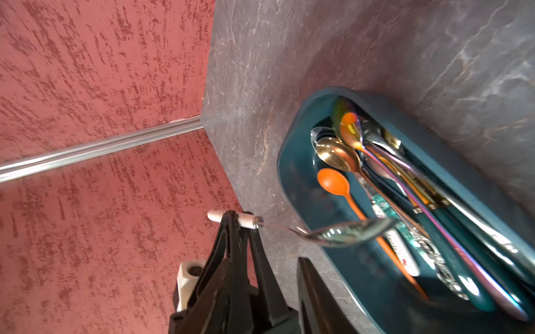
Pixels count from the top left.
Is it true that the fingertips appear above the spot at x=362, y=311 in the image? yes
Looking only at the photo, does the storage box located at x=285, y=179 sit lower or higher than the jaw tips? higher
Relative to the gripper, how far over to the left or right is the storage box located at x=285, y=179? 2.9 centimeters right
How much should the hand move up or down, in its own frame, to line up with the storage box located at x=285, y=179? 5.1 centimeters down
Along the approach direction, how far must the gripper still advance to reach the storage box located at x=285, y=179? 16.8 centimeters
